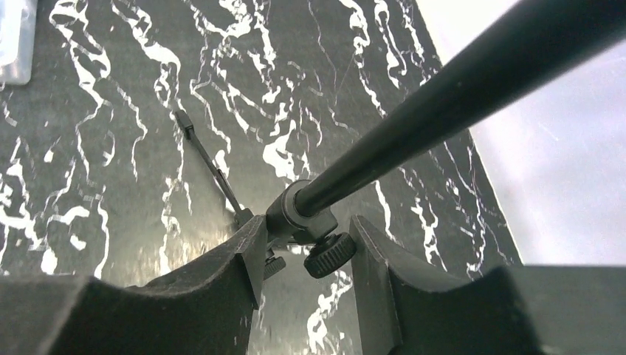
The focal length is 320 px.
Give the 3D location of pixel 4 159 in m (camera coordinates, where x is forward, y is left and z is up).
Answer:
(0.224, 0.219, 0.015)

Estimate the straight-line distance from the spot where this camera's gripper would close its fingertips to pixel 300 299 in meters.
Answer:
0.139

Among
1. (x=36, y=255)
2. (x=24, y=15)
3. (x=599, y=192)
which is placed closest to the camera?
(x=36, y=255)

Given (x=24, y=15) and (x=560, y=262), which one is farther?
(x=560, y=262)

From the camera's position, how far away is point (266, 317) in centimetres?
8.9

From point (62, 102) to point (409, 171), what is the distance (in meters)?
0.312

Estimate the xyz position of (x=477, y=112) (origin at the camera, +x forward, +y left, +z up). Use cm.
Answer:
(4.9, -2.5, 1.1)

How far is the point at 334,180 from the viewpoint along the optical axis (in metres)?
0.092

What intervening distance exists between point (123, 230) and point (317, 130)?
0.185m

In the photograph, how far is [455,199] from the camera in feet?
1.130

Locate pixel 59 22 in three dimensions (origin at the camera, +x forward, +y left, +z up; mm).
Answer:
(262, 210, 131)

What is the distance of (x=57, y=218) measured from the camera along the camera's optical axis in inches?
8.83

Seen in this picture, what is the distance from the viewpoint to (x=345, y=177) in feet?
0.282

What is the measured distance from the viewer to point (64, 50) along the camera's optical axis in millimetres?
257

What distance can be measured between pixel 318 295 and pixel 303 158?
0.398ft

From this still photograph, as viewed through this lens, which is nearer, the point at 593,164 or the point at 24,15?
the point at 24,15

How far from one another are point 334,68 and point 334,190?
0.275 m

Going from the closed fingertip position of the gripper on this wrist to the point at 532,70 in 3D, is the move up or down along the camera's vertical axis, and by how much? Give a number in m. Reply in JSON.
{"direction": "up", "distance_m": 0.032}

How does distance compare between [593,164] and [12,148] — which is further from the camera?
[593,164]

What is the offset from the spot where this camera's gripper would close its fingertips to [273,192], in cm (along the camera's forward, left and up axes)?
(13.1, 2.7, 0.7)

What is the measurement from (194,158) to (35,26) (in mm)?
163

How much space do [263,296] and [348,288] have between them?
0.024 m

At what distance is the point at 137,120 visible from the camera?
26.0 centimetres

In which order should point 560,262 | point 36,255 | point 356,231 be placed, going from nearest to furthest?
point 356,231 < point 36,255 < point 560,262

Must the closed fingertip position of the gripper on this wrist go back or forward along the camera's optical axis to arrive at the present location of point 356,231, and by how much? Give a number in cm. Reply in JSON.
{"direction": "back", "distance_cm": 3.0}

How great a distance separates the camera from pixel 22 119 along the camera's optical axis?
0.768 feet

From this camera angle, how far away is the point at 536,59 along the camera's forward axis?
39mm
